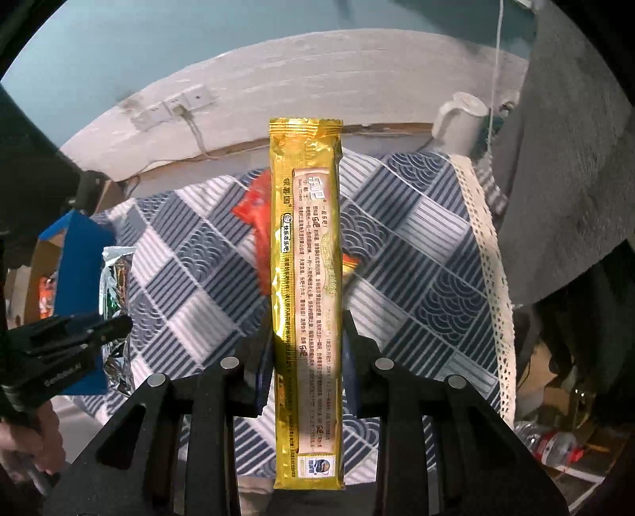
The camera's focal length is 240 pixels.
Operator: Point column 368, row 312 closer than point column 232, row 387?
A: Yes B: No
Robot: B: No
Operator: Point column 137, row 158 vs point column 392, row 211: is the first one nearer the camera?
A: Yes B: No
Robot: B: No
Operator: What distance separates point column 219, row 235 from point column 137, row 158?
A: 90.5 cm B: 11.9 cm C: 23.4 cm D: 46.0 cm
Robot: A: 90.5 cm
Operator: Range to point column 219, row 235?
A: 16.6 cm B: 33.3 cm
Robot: B: 33.3 cm
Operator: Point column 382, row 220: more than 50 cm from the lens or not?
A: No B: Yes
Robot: A: No
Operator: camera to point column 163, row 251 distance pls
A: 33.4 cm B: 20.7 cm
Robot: A: 33.4 cm
